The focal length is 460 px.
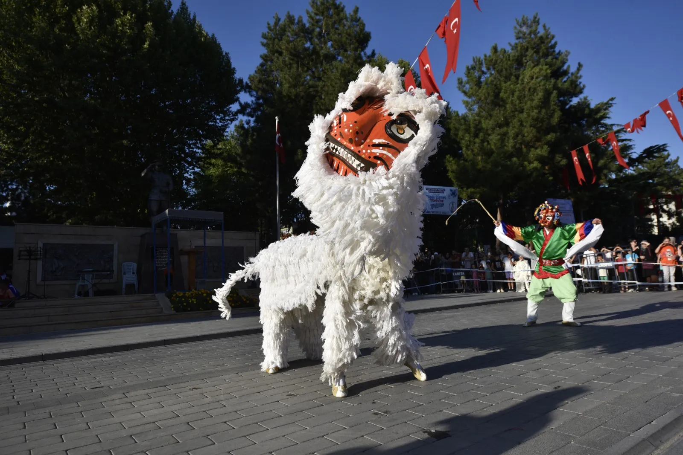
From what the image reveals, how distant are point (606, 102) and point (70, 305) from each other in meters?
29.2

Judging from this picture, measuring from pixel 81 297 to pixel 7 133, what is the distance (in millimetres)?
9501

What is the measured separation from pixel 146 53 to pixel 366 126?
17431mm

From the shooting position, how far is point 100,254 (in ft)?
53.6

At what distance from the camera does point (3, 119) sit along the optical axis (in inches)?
703

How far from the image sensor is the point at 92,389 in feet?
16.7

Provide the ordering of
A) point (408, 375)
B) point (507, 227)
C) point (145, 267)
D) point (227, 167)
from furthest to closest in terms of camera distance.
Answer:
1. point (227, 167)
2. point (145, 267)
3. point (507, 227)
4. point (408, 375)

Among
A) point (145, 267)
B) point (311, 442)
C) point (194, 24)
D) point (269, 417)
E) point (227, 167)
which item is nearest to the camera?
point (311, 442)

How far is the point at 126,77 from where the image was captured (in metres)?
18.5

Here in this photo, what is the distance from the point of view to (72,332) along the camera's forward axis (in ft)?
36.2

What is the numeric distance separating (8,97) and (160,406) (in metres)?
19.2

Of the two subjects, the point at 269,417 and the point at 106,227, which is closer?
the point at 269,417

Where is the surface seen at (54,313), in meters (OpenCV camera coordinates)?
(-7.72, 2.31, 12.41)

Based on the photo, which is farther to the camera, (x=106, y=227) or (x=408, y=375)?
(x=106, y=227)

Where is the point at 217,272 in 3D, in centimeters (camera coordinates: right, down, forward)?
(-506, 183, 1883)

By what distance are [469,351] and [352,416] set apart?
9.87ft

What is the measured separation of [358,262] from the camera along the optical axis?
4.20 meters

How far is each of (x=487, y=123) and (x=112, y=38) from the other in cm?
1813

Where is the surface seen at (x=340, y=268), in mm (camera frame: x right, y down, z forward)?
(-6, 393, 4383)

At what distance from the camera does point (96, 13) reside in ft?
59.4

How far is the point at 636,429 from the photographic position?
10.6 ft

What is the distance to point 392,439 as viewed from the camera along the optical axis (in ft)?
10.4
